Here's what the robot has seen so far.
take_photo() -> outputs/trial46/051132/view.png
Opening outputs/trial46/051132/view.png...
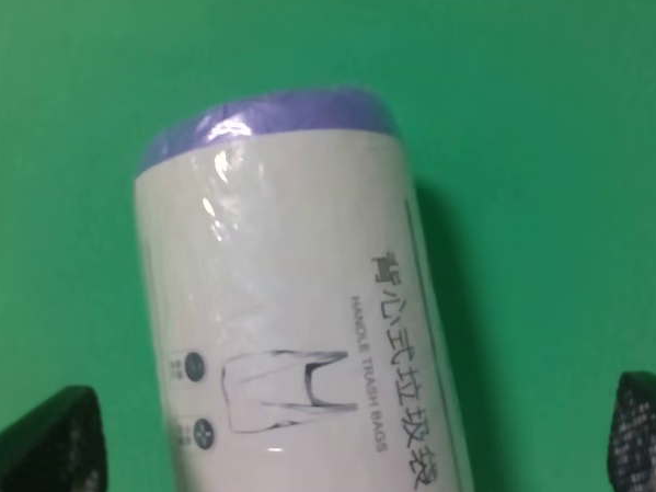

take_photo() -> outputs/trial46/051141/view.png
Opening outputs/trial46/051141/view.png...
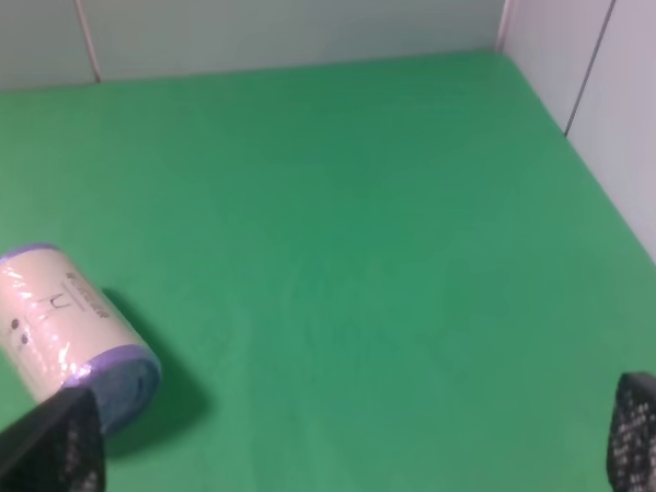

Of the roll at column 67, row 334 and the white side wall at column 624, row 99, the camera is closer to the roll.
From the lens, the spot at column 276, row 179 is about 548 mm away.
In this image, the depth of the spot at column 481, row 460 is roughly 384 mm.
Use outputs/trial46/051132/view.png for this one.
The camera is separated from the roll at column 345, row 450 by 125 mm.
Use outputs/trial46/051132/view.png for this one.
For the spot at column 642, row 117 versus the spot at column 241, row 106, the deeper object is the spot at column 642, row 117.
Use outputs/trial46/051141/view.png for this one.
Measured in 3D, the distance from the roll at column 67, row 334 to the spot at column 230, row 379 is 102 mm.
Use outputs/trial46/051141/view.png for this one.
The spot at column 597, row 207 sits 541 mm from the camera.
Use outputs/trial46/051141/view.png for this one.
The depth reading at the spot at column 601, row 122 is 551 mm.
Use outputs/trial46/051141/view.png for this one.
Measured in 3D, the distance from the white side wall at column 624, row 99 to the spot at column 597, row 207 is 86 mm.
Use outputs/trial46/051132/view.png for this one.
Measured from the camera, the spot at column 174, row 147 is 139 mm away.
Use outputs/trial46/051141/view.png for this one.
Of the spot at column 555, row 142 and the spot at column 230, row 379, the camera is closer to the spot at column 230, row 379.
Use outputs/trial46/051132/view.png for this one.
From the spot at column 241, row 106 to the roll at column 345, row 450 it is 72 mm.
